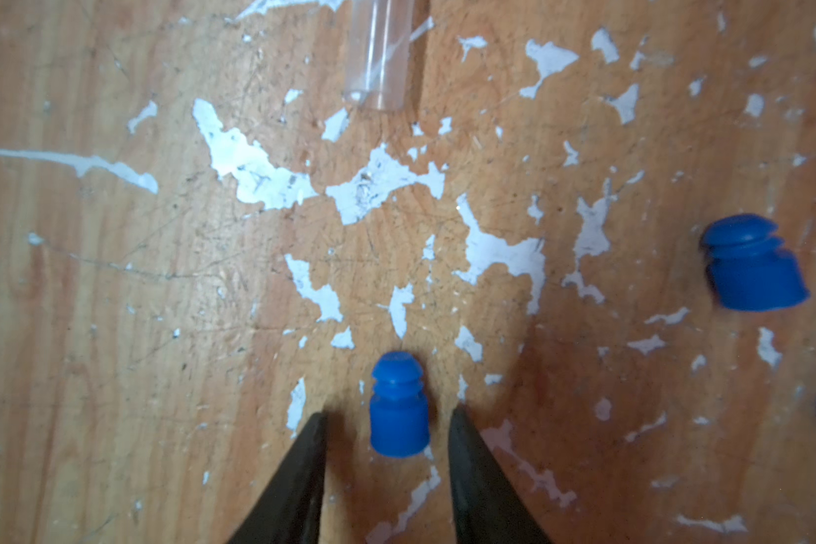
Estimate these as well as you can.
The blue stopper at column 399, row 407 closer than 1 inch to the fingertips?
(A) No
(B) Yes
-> B
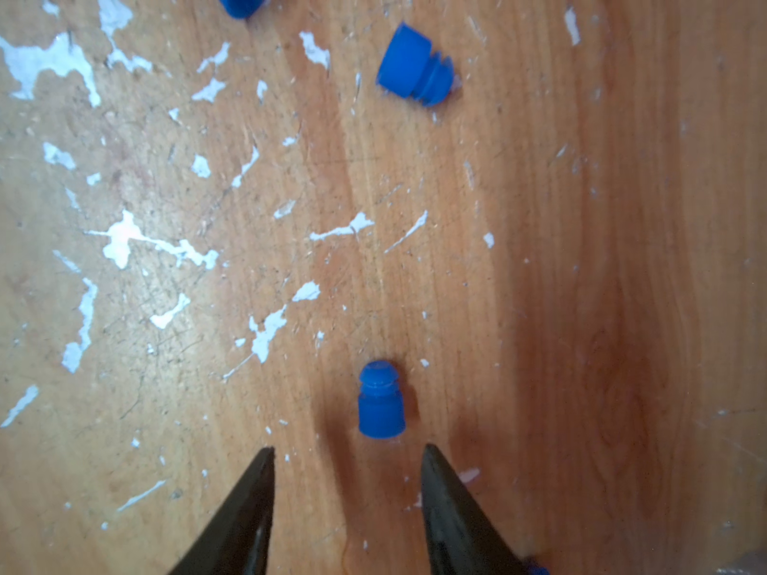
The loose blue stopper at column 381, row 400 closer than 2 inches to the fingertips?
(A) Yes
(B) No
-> A
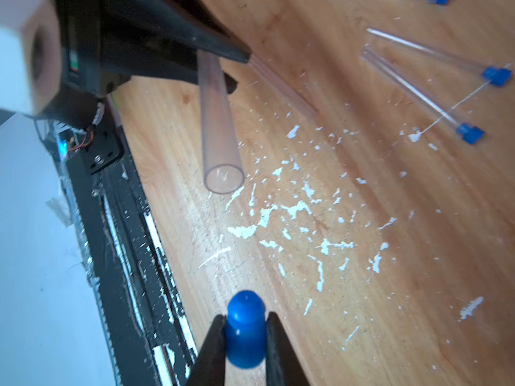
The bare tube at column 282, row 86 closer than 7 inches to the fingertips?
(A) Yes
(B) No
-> B
